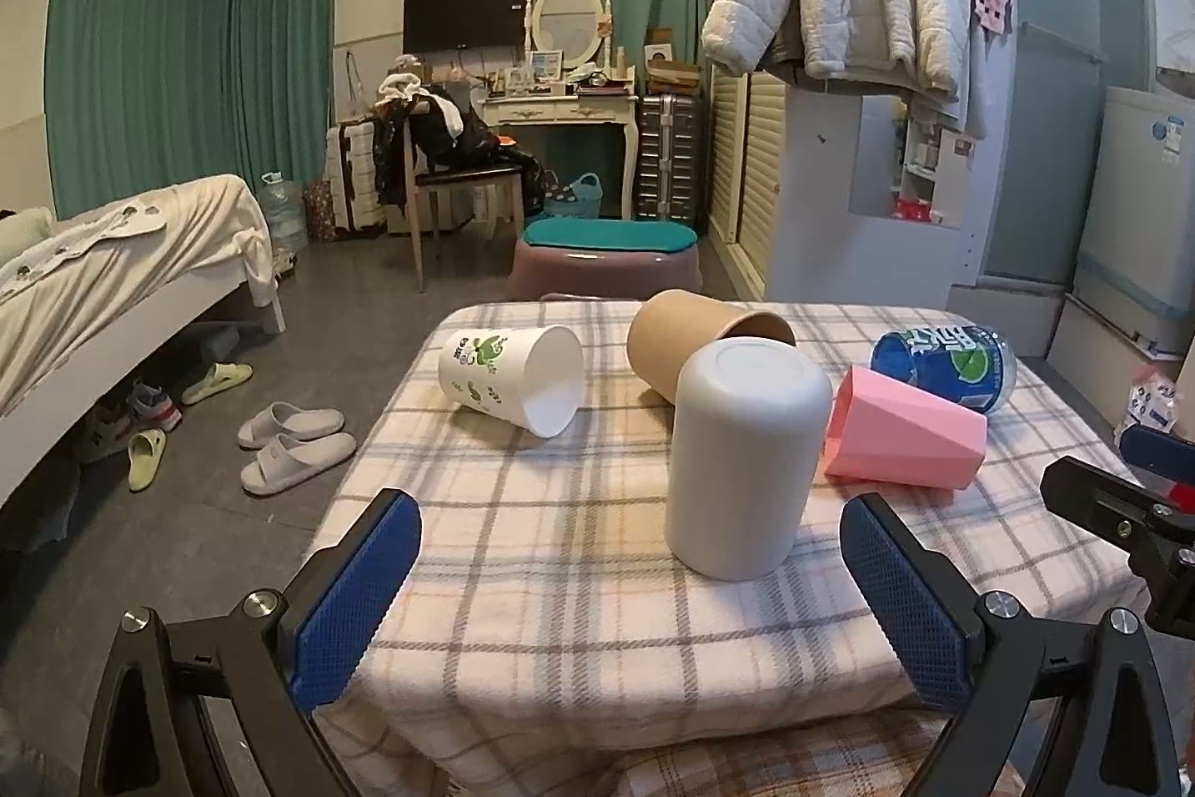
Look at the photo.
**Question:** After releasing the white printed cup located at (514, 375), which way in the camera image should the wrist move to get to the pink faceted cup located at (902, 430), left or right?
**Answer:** Right.

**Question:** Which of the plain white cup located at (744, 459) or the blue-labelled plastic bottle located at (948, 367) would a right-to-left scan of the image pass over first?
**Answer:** The blue-labelled plastic bottle.

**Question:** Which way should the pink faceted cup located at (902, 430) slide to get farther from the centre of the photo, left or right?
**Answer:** Right.

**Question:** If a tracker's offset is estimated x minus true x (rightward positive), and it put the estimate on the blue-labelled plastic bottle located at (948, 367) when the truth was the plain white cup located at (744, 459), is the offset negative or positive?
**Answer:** Positive.

